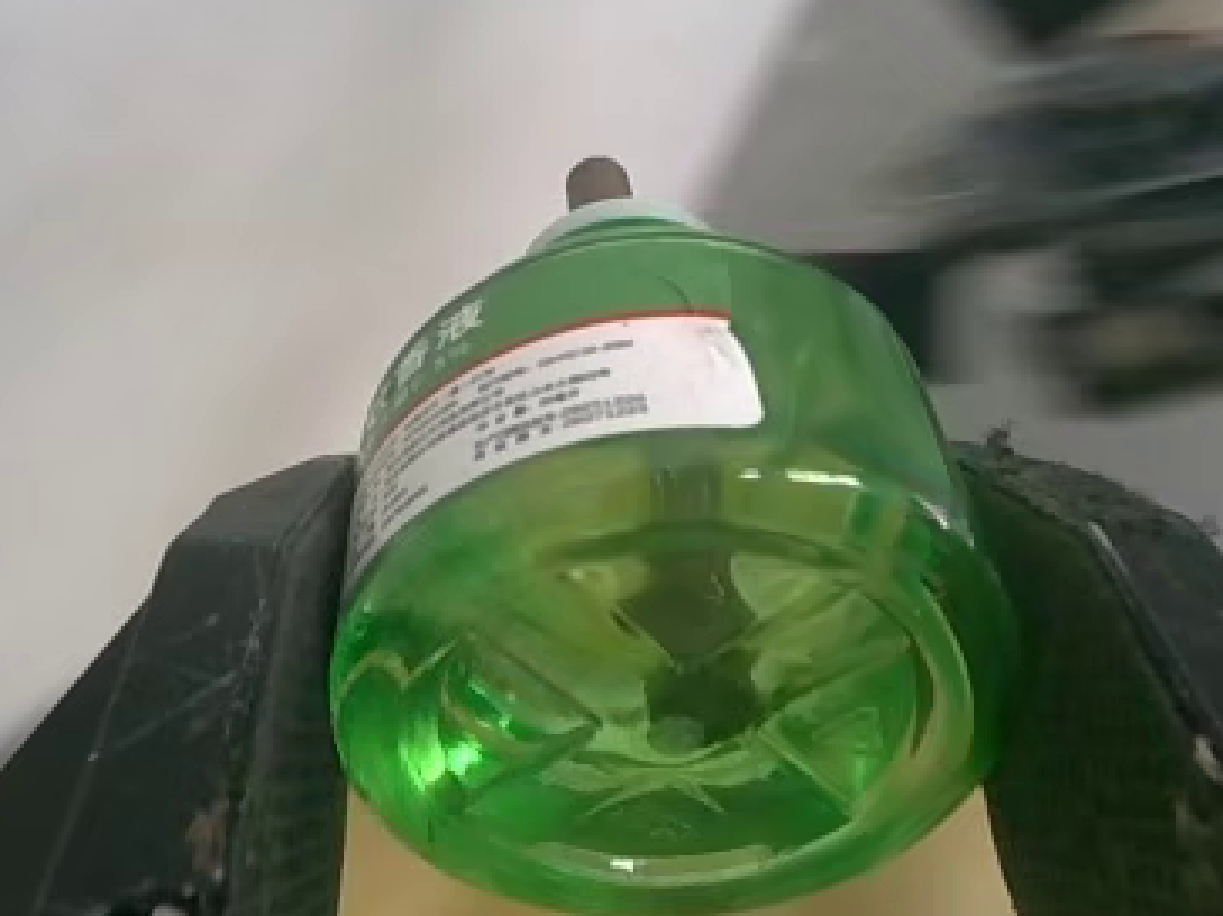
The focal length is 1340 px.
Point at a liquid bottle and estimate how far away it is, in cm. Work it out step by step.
Position in the image: (672, 655)
Opposite edges: (364, 432), (993, 756)
Size in the image = sqrt((993 - 364)^2 + (756 - 432)^2) = 708 px
Physical size ≈ 4.5 cm
Depth = focal length * physical size / size in the image = 1340 * 4.5 / 708 = 8.5 cm
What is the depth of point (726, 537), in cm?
7.5
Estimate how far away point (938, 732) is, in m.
0.082
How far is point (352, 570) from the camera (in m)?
0.081
